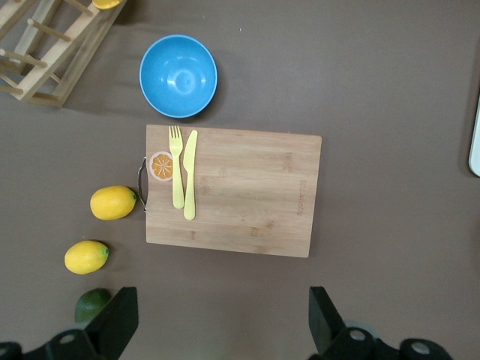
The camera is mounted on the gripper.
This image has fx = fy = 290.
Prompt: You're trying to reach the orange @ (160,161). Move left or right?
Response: Left.

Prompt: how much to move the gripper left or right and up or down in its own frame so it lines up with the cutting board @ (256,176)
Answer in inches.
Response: 1.4in right; 1.6in up.

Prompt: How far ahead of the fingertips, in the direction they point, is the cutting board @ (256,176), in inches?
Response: Roughly 15.3in.

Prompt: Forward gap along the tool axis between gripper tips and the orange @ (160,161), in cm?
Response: Roughly 39.5cm.

